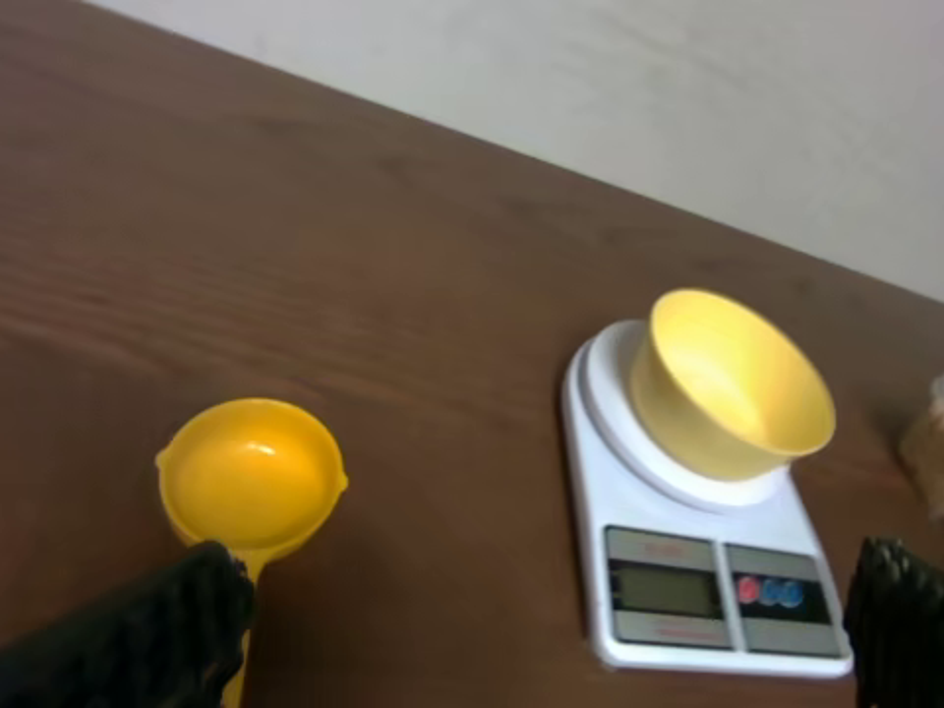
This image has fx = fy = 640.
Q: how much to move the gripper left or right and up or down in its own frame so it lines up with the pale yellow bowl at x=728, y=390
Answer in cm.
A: 10.9 cm to the right, 12.4 cm down
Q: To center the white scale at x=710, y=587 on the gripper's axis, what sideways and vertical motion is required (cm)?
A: 7.8 cm to the right, 17.2 cm down
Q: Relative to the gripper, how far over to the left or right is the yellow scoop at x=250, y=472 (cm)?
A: 12.8 cm to the left
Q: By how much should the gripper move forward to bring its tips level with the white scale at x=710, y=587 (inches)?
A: 6.5 in
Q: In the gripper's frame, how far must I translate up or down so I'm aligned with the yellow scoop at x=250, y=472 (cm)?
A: 9.0 cm down
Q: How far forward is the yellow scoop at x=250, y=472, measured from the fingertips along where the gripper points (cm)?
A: 14.8 cm
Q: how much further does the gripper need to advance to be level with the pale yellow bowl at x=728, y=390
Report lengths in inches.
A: 11.0 in
